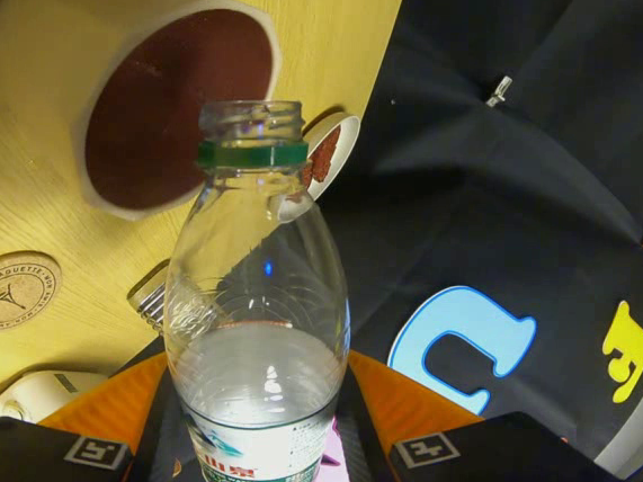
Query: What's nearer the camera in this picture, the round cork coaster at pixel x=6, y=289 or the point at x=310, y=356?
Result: point at x=310, y=356
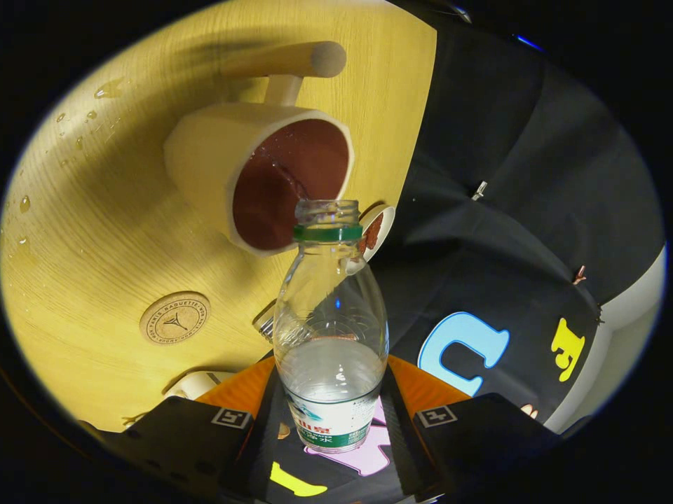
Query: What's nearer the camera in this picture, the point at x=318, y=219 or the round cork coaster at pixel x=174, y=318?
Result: point at x=318, y=219
